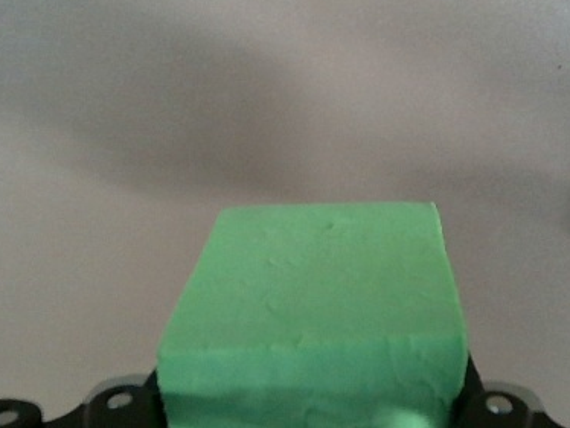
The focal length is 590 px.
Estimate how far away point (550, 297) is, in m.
0.30
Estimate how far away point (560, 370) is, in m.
0.31
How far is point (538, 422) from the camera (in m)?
0.11
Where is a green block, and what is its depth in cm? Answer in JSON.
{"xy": [314, 344], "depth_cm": 11.1}
